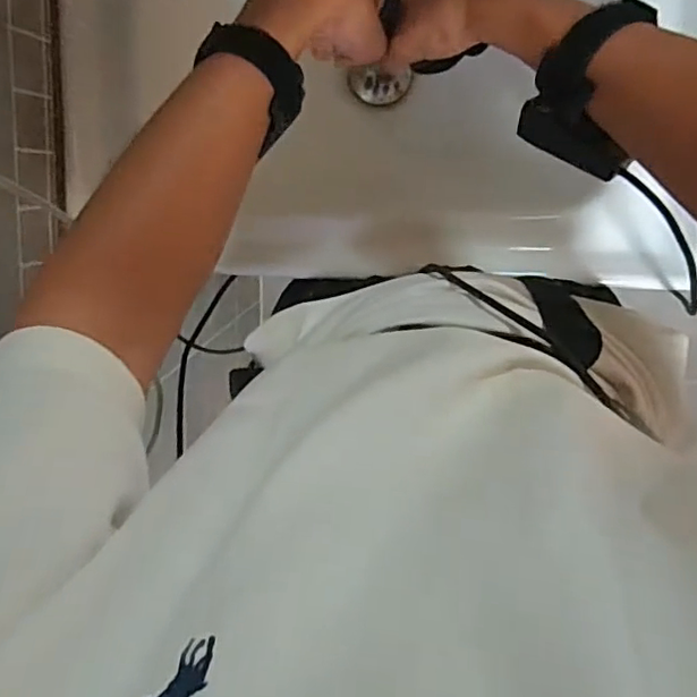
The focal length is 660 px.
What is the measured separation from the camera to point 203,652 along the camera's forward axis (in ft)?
0.694

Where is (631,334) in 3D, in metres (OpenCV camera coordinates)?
(0.187, -0.012, 0.442)

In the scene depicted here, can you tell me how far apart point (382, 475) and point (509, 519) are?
5.2 cm

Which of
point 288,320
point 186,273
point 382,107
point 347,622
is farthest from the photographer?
point 382,107

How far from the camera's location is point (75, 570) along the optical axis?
0.762 feet

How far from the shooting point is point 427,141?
2.431ft

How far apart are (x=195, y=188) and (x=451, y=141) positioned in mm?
492

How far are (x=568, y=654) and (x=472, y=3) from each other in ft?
1.114

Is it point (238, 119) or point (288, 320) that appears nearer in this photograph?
point (238, 119)

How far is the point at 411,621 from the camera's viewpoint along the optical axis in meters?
0.224

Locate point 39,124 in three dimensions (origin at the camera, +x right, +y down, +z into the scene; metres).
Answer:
(-0.275, -0.200, 0.552)

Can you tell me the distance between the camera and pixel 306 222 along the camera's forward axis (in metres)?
0.580

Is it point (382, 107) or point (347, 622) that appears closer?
point (347, 622)

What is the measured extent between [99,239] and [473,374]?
186 mm

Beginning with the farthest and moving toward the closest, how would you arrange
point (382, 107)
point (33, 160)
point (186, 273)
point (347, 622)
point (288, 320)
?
point (382, 107) → point (33, 160) → point (288, 320) → point (186, 273) → point (347, 622)

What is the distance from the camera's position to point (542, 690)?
0.198 m

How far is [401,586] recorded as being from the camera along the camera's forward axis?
0.233m

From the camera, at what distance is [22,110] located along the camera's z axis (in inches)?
20.84

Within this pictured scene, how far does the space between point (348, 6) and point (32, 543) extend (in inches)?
12.59

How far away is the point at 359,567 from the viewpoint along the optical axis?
24.0 cm

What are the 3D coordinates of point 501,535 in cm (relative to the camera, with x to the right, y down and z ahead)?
(5.3, 6.3, 24.2)

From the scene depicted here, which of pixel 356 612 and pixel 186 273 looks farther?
pixel 186 273

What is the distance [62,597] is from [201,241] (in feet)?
0.560
